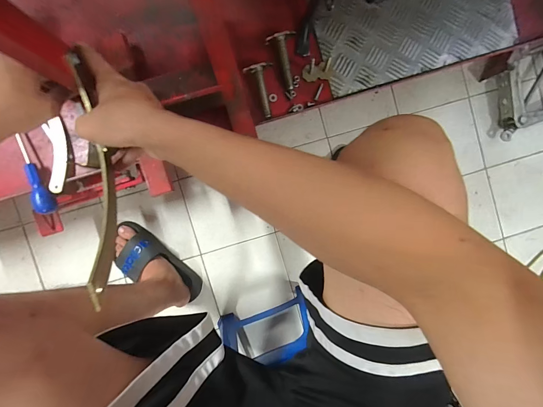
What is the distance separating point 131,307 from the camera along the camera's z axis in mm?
450

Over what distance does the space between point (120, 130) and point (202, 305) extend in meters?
0.584

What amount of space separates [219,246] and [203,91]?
415 millimetres

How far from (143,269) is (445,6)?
83.6 cm

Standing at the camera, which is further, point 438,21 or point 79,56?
point 438,21

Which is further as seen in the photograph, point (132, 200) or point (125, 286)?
point (132, 200)

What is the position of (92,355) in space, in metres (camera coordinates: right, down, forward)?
(-0.190, 0.162, 0.297)

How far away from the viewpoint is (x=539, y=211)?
30.03 inches

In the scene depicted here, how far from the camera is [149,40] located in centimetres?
50.5

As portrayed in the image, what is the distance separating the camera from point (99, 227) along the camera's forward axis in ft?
2.339

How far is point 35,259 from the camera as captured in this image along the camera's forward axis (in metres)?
0.700

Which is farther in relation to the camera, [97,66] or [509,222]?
[509,222]

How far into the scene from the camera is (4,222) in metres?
0.686

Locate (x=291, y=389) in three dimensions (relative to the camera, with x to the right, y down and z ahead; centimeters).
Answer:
(2.7, 26.0, 39.0)

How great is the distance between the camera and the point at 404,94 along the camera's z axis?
728 mm

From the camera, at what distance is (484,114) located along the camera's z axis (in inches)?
29.13

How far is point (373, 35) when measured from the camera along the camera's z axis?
536 mm

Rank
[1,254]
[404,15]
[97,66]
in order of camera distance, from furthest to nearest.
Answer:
[1,254]
[404,15]
[97,66]

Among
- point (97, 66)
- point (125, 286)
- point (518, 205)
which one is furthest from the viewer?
point (518, 205)

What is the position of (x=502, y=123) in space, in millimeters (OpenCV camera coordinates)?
(598, -207, 724)

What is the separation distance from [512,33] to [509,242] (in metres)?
0.521

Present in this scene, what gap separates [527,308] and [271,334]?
0.697m

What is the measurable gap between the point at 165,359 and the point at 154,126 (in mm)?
278
